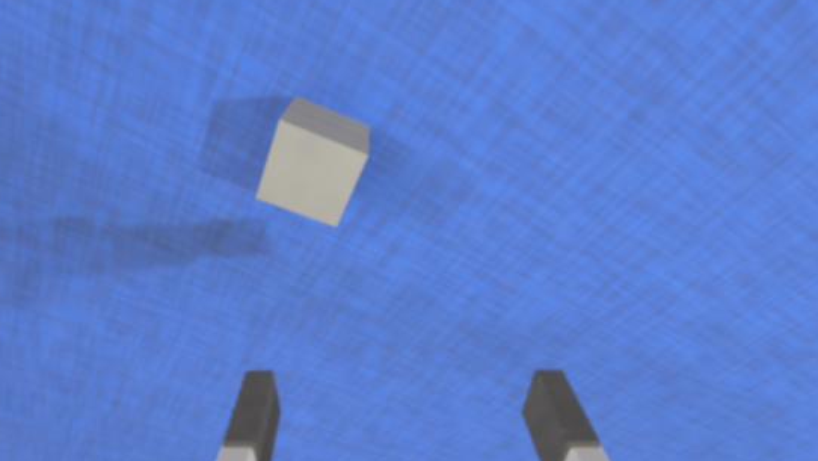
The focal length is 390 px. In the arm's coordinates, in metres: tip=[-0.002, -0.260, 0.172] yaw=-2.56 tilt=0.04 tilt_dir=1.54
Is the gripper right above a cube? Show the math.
Cube: at (314, 160)
Where the gripper would land: (390, 211)
Gap right in the picture ≈ -0.032 m
Gap up in the picture ≈ 0.043 m
Picture right, in the arm's axes = (cos(yaw), sin(yaw)) = (cos(-2.56), sin(-2.56)) = (-0.836, -0.549)
Picture up, in the arm's axes = (-sin(yaw), cos(yaw)) = (0.549, -0.836)
Move = gap right × picture right + gap up × picture up = -0.032 × (-0.836, -0.549) + 0.043 × (0.549, -0.836) = (0.050, -0.018) m
Target = tip + move = (-0.002, -0.260) + (0.050, -0.018) = (0.048, -0.278) m
Distance to move = √(0.050² + (-0.018)²) = 0.053 m
Lined up (within 0.02 m)? 0.053 ≥ 0.02, so no
